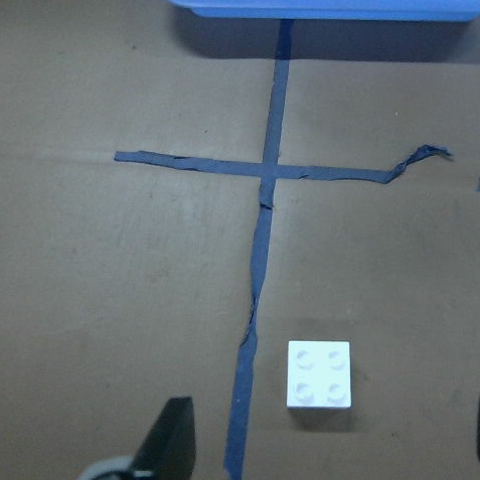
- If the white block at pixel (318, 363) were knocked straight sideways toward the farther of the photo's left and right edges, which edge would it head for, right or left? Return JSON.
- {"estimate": "left"}
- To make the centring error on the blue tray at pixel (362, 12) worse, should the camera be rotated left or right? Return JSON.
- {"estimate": "left"}
